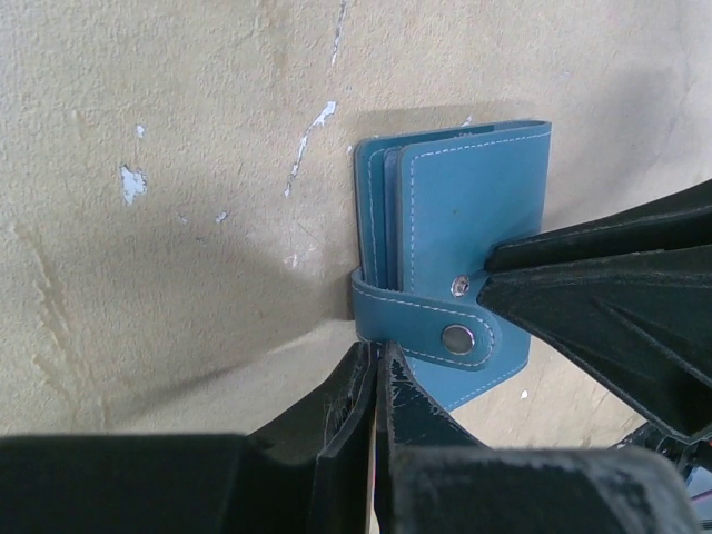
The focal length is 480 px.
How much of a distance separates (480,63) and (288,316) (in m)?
0.107

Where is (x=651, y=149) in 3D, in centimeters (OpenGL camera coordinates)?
(15.5, 6.2, -23.5)

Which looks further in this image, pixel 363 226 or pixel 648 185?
pixel 648 185

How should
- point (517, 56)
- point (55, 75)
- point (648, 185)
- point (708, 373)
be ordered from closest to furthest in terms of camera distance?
point (55, 75)
point (708, 373)
point (517, 56)
point (648, 185)

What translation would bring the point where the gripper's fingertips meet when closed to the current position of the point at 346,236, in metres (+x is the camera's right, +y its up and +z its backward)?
(-0.010, 0.036, -0.008)

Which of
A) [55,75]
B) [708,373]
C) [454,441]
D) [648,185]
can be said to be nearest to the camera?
[454,441]

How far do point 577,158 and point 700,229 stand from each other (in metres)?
0.084

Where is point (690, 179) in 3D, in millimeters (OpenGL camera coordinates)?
(203, 53, -270)

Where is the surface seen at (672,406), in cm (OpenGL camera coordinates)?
(10.0, -4.4, -14.0)

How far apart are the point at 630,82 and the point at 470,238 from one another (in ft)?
0.411

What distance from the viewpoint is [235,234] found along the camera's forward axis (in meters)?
0.136

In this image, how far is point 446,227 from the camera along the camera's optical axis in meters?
0.152

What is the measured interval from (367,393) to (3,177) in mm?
88

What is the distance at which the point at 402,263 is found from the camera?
0.482 ft

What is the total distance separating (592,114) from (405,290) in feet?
0.416

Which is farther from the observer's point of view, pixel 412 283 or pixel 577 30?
pixel 577 30

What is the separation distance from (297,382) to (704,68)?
26.4cm

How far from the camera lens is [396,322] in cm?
14.6

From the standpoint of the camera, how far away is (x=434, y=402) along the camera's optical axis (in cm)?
9.3

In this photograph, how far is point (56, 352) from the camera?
123 millimetres

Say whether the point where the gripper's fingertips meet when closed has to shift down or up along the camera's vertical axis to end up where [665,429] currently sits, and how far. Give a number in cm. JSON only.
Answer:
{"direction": "down", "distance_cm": 2.5}

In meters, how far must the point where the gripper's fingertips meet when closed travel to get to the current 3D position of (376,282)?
0.023

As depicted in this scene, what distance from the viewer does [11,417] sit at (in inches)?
4.82

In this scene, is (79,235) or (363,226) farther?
(363,226)

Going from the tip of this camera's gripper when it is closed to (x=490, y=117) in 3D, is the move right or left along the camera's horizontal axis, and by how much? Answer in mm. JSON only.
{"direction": "right", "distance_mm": 42}

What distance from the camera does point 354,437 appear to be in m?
0.077

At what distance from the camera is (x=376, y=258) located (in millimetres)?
154
